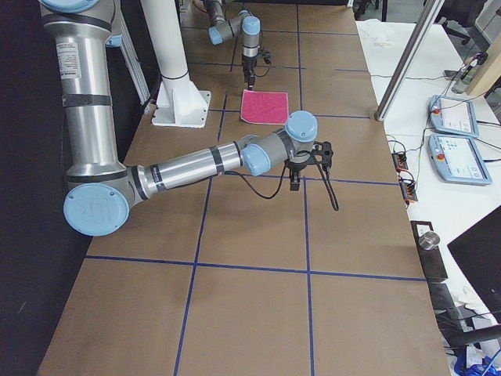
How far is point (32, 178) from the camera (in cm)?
85.6
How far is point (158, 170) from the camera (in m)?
0.751
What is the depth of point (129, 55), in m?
1.227
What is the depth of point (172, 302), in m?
0.947
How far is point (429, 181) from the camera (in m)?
1.354
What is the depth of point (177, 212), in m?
1.138
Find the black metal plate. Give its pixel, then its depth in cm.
(432, 262), 106.2 cm
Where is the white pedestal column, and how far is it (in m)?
(163, 27), 1.086 m
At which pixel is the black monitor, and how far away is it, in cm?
(476, 254), 89.6 cm
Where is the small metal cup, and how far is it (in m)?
(427, 240), 1.078 m
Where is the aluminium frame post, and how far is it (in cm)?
(428, 13), 102.4 cm
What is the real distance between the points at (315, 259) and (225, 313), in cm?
36.0
